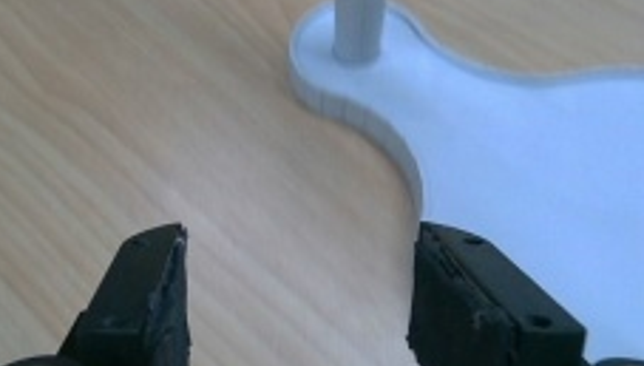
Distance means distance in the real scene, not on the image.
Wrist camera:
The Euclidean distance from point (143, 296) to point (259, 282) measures 0.153 meters.
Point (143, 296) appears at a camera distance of 0.076 meters.
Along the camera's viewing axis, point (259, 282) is 0.228 meters out.
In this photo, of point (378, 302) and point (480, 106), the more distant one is point (480, 106).
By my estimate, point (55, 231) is 0.240 meters from the camera.
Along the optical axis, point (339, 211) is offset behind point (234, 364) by 0.034 meters.
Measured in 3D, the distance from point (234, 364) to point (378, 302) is 0.057 meters.
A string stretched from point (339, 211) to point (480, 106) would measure 0.071 meters.
